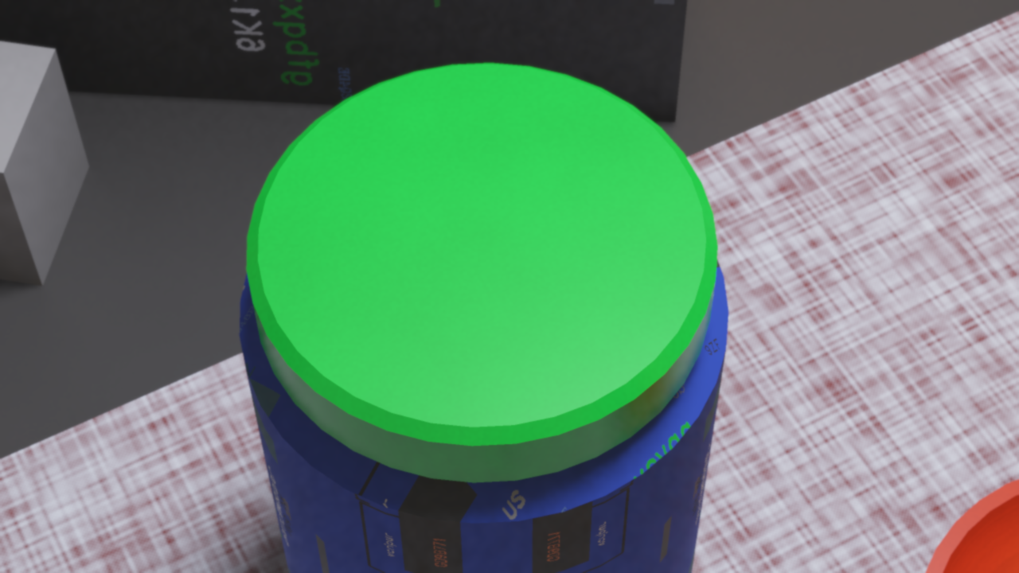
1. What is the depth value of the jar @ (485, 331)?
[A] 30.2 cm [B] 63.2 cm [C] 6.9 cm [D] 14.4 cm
A
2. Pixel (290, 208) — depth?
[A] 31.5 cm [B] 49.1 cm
A
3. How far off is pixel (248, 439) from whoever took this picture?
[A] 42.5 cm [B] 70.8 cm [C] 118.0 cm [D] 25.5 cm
A
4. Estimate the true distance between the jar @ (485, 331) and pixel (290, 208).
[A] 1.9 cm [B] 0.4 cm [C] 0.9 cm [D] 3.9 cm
D
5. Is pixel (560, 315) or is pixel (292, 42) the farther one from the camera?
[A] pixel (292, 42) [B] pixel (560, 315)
A
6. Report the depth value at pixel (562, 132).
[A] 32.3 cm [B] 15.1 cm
A
